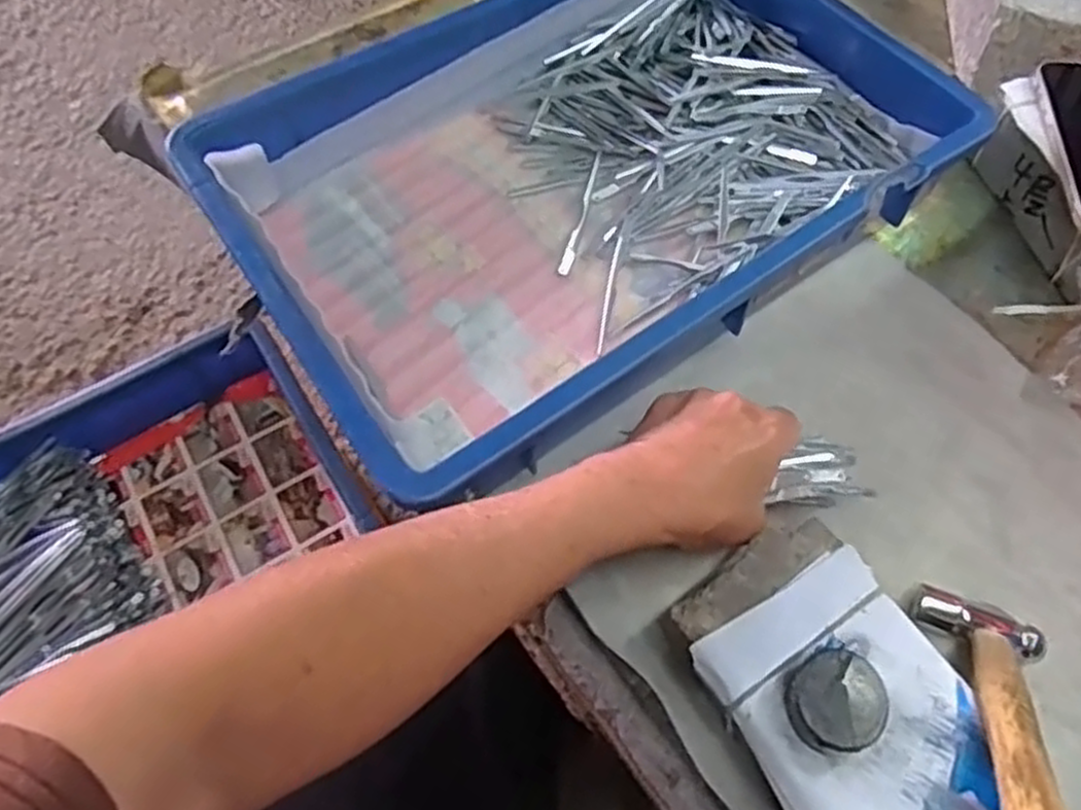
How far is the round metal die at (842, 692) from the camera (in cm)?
33.7
